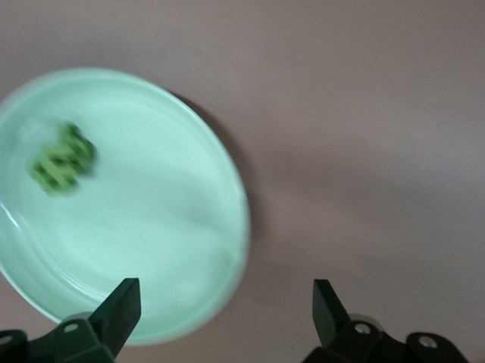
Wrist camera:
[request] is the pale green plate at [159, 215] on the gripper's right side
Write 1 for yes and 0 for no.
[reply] 0
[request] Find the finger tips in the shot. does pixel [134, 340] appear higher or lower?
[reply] lower
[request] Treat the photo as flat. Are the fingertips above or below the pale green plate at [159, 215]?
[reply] below
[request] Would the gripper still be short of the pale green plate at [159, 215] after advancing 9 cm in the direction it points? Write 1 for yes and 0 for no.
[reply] 0
